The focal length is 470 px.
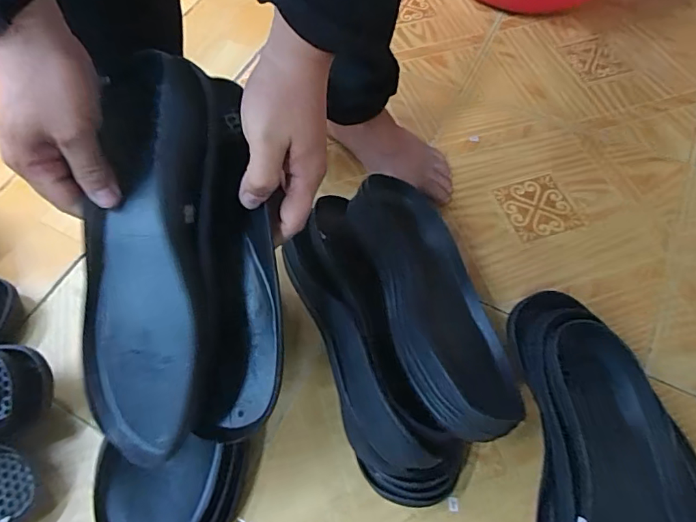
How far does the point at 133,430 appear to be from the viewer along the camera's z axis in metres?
0.317

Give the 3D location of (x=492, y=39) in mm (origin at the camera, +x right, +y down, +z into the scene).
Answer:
(217, -337, 732)

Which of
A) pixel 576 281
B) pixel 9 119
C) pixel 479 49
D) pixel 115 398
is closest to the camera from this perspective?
pixel 9 119

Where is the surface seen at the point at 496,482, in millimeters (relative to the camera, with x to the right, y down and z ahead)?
(133, 200, 437)

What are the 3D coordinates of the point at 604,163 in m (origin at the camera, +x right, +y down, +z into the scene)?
(0.324, -0.123, 0.619)

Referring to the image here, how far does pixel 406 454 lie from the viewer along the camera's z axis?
1.113 feet

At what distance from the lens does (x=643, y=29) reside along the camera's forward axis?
75.5 centimetres

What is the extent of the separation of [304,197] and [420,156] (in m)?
0.296

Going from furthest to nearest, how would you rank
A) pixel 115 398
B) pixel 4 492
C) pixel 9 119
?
pixel 4 492
pixel 115 398
pixel 9 119

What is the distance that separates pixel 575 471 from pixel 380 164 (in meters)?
0.356

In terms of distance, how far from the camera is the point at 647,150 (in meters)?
0.633

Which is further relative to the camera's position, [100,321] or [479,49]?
[479,49]

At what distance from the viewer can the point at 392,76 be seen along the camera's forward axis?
546mm

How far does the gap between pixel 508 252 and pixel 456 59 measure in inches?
12.79

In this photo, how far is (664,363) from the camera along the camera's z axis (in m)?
0.492

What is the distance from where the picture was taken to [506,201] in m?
0.592

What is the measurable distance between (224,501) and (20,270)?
35.5cm

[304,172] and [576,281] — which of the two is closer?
[304,172]

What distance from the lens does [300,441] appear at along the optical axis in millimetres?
451

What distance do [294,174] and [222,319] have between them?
0.112m

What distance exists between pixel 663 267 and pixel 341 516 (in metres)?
0.435

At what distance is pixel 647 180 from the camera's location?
0.605m

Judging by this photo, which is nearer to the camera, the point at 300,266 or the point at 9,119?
the point at 9,119
